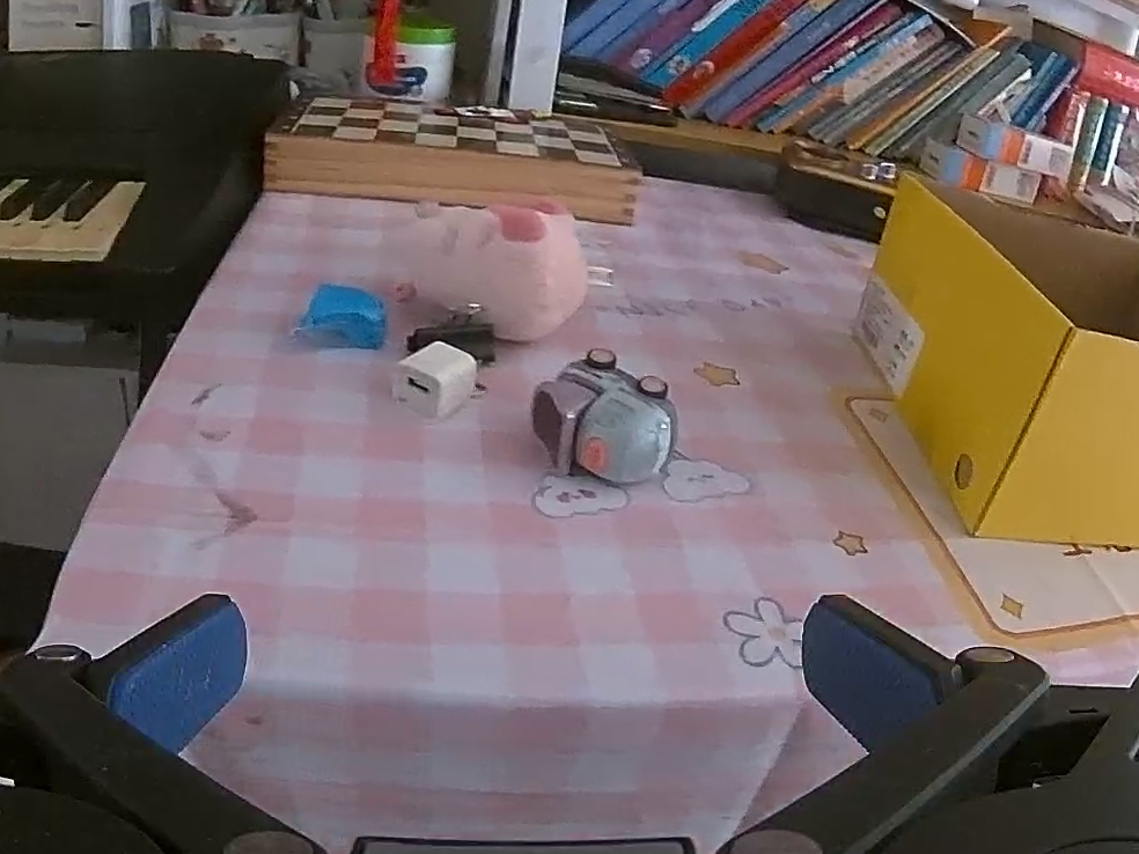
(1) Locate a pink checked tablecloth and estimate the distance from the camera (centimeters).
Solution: (436,553), 32.8 centimetres
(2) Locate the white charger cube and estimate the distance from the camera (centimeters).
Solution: (432,382), 39.2 centimetres
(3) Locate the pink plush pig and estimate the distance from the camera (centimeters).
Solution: (513,264), 43.0 centimetres
